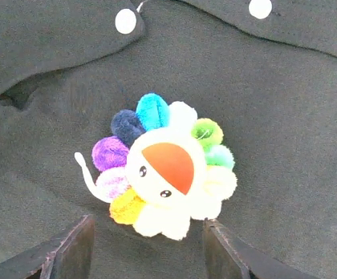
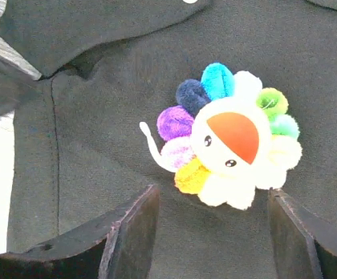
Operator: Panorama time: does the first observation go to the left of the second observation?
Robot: no
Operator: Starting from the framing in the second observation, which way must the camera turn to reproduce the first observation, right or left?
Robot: right
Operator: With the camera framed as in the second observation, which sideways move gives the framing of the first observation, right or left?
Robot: right
